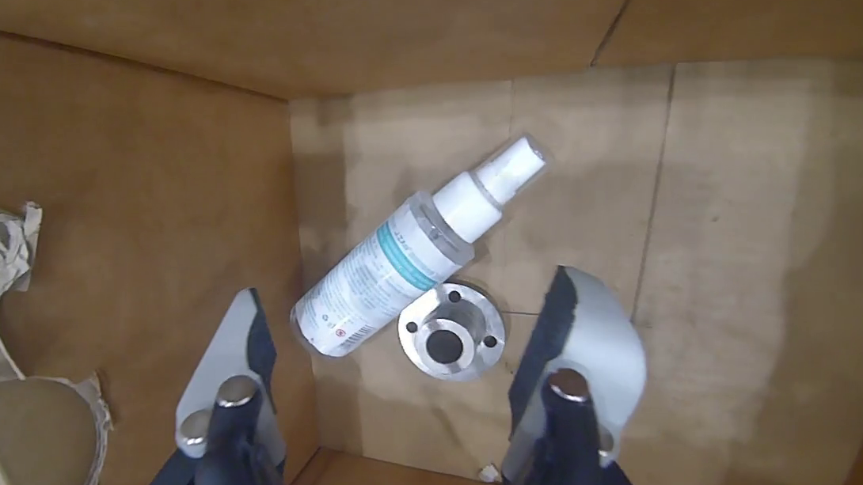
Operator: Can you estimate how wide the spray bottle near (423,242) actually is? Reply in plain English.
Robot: Just about 3.9 cm.
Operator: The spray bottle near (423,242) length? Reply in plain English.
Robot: Around 14.2 cm long.
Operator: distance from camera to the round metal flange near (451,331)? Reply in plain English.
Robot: The camera is 18.4 cm from the round metal flange near (451,331).
